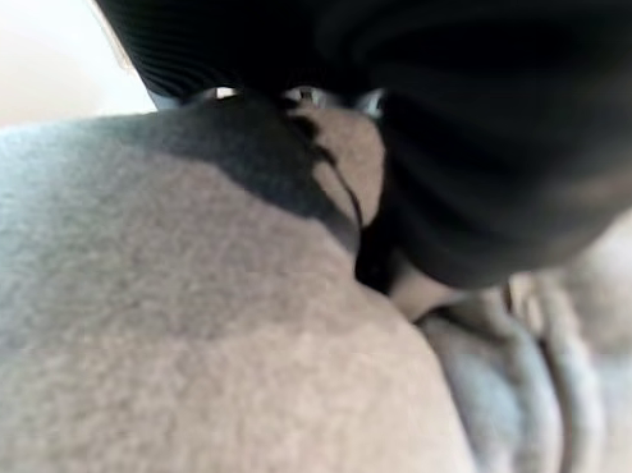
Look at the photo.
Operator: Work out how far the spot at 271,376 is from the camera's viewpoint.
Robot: approx. 0.068 m
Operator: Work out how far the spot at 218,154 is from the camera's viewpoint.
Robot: approx. 0.093 m
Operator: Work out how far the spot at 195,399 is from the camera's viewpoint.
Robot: approx. 0.063 m
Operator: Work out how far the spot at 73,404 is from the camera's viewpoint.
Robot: approx. 0.061 m
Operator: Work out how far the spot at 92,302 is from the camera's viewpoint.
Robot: approx. 0.072 m
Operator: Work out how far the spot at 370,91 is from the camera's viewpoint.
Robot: approx. 0.081 m
